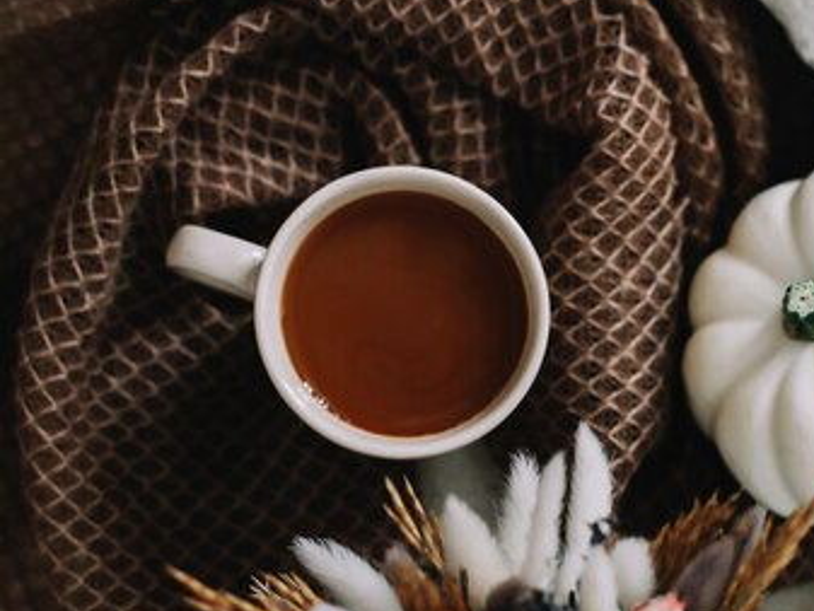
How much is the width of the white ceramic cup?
It measures about 91 mm.
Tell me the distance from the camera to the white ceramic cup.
Roughly 715 mm from the viewpoint.
